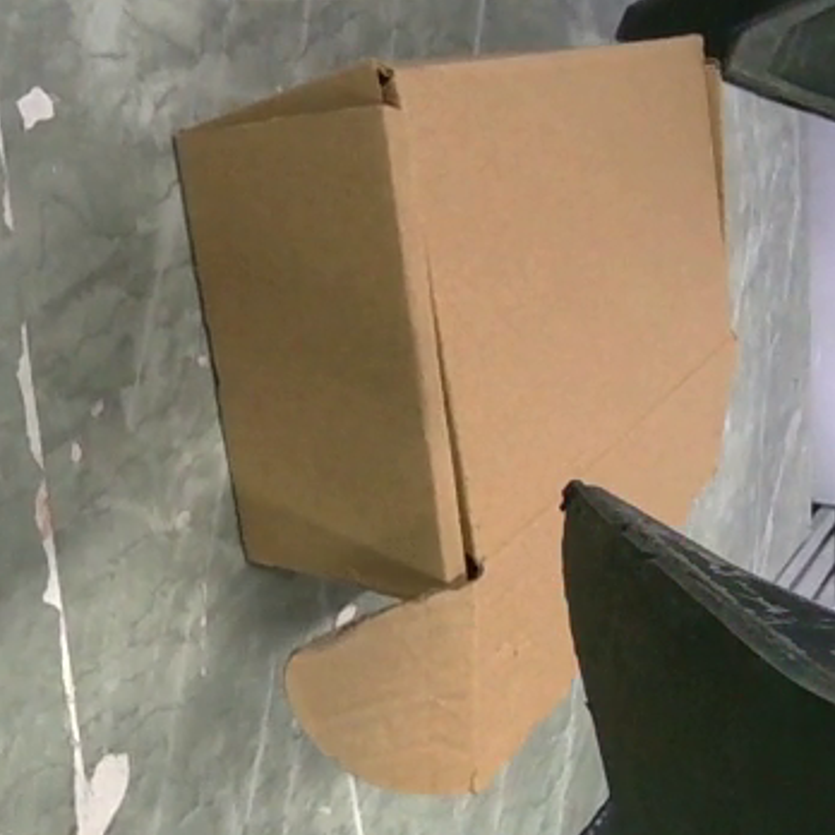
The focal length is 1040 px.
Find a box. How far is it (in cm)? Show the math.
Pixel: (461, 241)
Edge pixels: (444, 62), (496, 770)
Span in pixels = sqrt((496 - 444)^2 + (770 - 62)^2) = 710 px
Real span ≈ 13.9 cm
Distance from the camera = focal length * real span / span in pixels = 1040 * 13.9 / 710 = 20.4 cm
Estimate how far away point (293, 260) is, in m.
0.19
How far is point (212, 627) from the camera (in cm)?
21.7
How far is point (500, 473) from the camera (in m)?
0.20
